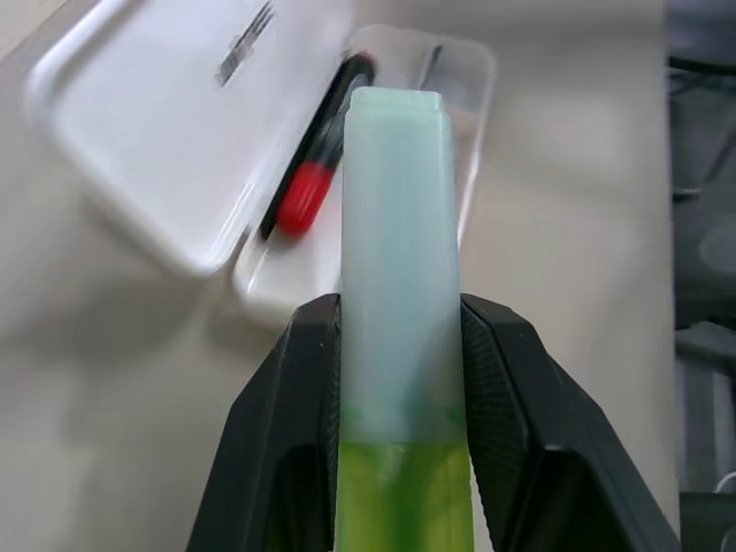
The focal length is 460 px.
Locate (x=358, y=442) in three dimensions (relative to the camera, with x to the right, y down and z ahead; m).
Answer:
(-0.002, 0.029, 0.081)

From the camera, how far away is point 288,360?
0.067 m

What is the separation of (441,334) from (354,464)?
0.028 m

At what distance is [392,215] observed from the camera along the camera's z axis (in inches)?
3.73

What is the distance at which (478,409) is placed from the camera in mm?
74

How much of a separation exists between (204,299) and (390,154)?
0.126 metres

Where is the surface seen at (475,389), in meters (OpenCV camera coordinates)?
(0.018, 0.019, 0.077)

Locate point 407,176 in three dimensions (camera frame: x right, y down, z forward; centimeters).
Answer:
(0.9, -2.2, 9.8)

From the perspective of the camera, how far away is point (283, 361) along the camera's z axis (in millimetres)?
67

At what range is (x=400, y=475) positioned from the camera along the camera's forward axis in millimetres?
80

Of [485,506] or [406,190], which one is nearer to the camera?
[485,506]

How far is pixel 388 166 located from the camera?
0.324 ft

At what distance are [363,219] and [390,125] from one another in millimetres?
25

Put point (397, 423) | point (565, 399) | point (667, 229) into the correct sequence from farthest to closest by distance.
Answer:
point (667, 229) > point (397, 423) > point (565, 399)

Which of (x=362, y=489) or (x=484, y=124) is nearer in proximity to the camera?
(x=362, y=489)

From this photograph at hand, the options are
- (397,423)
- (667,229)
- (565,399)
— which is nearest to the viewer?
(565,399)

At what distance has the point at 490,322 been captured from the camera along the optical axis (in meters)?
0.076

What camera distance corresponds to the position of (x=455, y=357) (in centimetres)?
8.5

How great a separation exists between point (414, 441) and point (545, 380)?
28 millimetres

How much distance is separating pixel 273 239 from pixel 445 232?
0.124 metres

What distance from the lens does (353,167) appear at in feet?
0.325

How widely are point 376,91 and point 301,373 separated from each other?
0.238ft

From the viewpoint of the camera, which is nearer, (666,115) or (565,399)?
(565,399)
